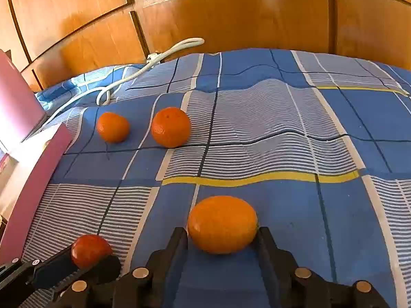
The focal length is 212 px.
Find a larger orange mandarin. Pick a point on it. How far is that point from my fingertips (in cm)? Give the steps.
Where the fingertips would meet: pixel (221, 234), depth ≈ 12.9 cm
Larger orange mandarin: pixel (222, 224), depth ≈ 10.5 cm
Forward = object depth - fingertip depth = 10.5 - 12.9 = -2.4 cm
Right of the fingertips ≈ 0.0 cm
Down from the fingertips ≈ -1.2 cm
Distance = √(forward² + right² + down²) = √((-2.4)² + 0.0² + (-1.2)²) = 2.7 cm
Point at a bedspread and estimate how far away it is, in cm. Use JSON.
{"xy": [346, 218], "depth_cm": 12.1}
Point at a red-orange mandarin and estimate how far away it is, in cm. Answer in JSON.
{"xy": [90, 249], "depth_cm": 11.5}
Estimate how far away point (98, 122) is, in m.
0.210
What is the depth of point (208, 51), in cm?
37.3
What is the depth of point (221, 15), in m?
0.315
